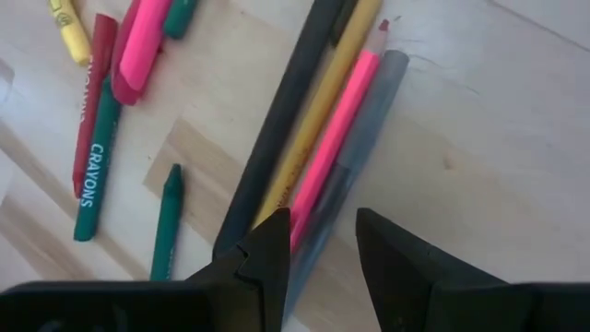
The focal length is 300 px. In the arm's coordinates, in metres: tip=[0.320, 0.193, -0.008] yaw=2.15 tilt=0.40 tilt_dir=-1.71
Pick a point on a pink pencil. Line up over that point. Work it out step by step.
Pink pencil: at (336, 147)
Spot straight below the gripper: (327, 217)
Error right in the image ≈ 0.003 m
Error up in the image ≈ 0.027 m
Image right, in the arm's axes = (cos(yaw), sin(yaw)) = (cos(2.15), sin(2.15)) = (-0.547, 0.837)
Image up, in the arm's axes = (-sin(yaw), cos(yaw)) = (-0.837, -0.547)
Move = error right × image right + error up × image up = 0.003 × (-0.547, 0.837) + 0.027 × (-0.837, -0.547) = (-0.024, -0.012) m
Goal = tip + move = (0.320, 0.193) + (-0.024, -0.012) = (0.296, 0.181) m
Distance to move = √((-0.024)² + (-0.012)²) = 0.027 m
Lined up before moving (within 0.02 m)? 0.027 ≥ 0.02, so no
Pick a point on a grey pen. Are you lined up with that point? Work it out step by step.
Grey pen: at (369, 129)
Spot straight below the gripper: (327, 217)
Error right in the image ≈ 0.015 m
Error up in the image ≈ 0.033 m
Image right, in the arm's axes = (cos(yaw), sin(yaw)) = (cos(2.15), sin(2.15)) = (-0.547, 0.837)
Image up, in the arm's axes = (-sin(yaw), cos(yaw)) = (-0.837, -0.547)
Move = error right × image right + error up × image up = 0.015 × (-0.547, 0.837) + 0.033 × (-0.837, -0.547) = (-0.036, -0.005) m
Goal = tip + move = (0.320, 0.193) + (-0.036, -0.005) = (0.284, 0.188) m
Distance to move = √((-0.036)² + (-0.005)²) = 0.036 m
Lined up (within 0.02 m)? 0.036 ≥ 0.02, so no
